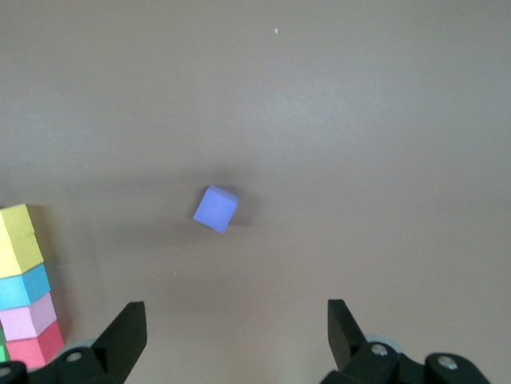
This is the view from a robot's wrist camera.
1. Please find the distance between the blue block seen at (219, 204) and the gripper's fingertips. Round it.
38 cm
